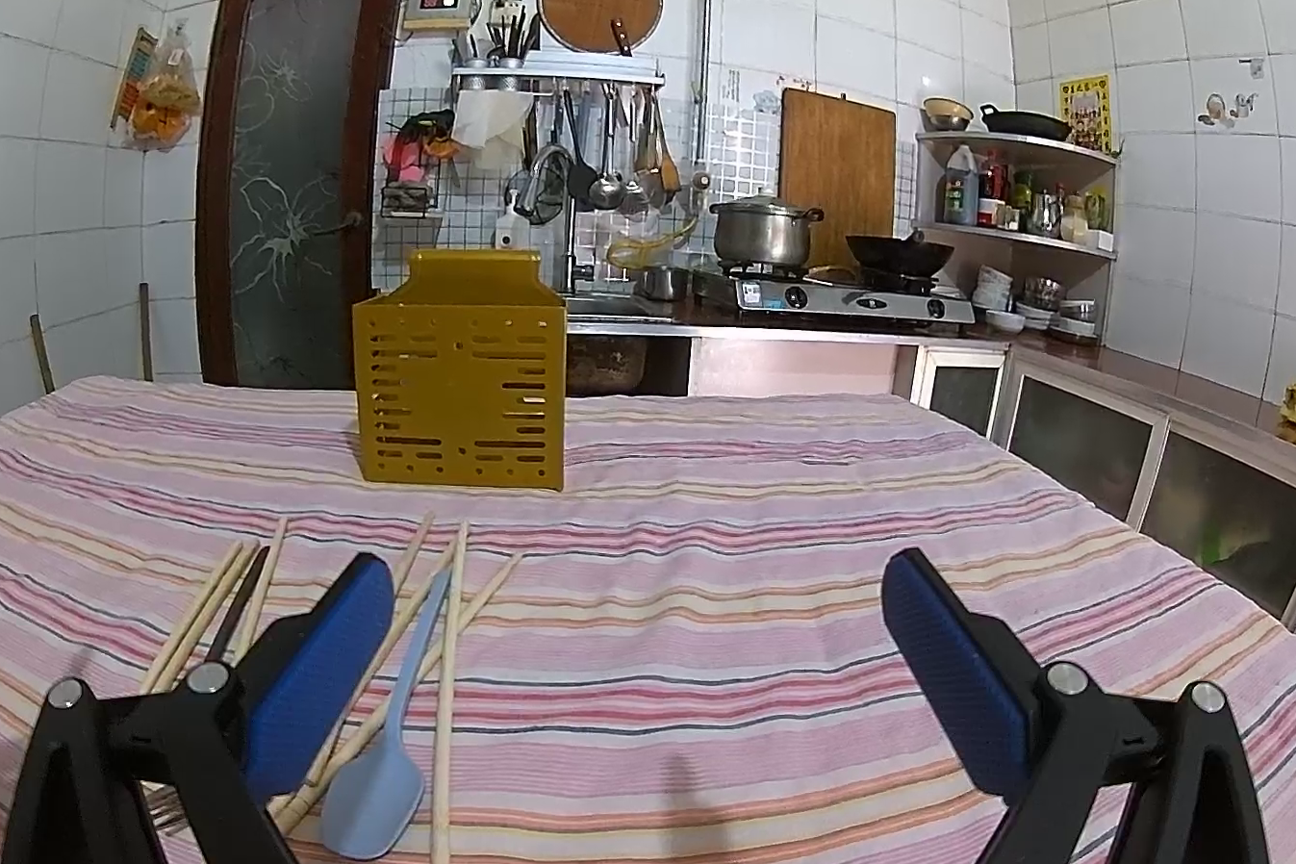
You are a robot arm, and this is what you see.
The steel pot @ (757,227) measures 23 cm across.
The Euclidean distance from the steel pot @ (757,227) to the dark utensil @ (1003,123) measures 105 cm.
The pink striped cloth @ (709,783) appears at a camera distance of 17 cm.
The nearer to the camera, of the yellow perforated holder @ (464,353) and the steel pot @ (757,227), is the yellow perforated holder.
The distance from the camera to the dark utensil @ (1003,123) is 154 cm.
